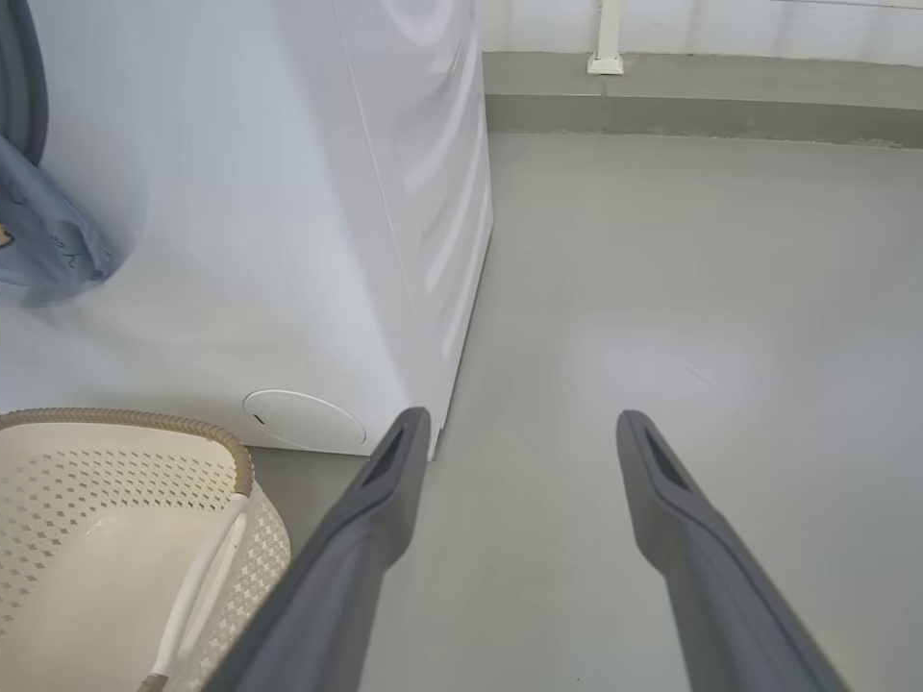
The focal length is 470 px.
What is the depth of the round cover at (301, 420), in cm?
38.4
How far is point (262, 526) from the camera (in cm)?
34.5
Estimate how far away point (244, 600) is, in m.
0.316
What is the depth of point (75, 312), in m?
0.323
